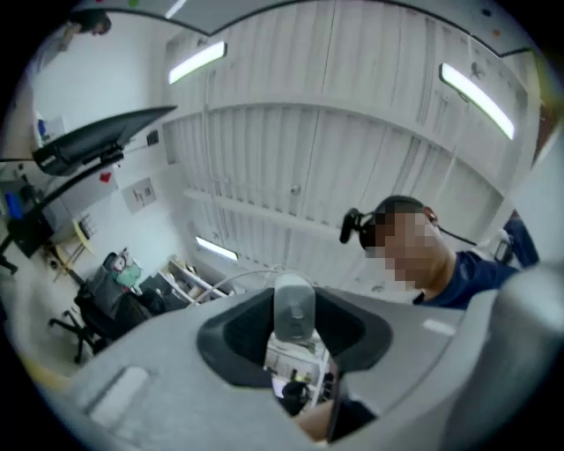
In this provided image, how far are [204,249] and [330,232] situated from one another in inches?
142.14

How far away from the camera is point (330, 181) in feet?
5.21

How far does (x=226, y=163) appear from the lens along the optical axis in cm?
193.6

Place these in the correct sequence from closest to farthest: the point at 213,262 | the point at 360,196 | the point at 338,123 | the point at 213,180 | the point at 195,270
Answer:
the point at 338,123 < the point at 360,196 < the point at 213,180 < the point at 195,270 < the point at 213,262

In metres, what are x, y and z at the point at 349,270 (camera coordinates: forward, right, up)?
(2.259, 1.117, -0.875)

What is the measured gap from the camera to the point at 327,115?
1.19 metres

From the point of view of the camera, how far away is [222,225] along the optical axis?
2741 millimetres

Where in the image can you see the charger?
[293,311]

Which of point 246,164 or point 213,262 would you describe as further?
point 213,262

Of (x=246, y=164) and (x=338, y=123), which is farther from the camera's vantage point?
(x=246, y=164)

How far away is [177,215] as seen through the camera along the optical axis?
2.51m

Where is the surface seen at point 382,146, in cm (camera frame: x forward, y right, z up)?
(115.7, 102.9, 84.6)

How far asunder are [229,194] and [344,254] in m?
2.26

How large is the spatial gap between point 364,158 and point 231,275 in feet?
11.73

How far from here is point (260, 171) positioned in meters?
1.83

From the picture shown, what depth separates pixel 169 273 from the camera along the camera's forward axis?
2367mm

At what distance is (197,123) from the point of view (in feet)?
5.45

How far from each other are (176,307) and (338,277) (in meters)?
2.96
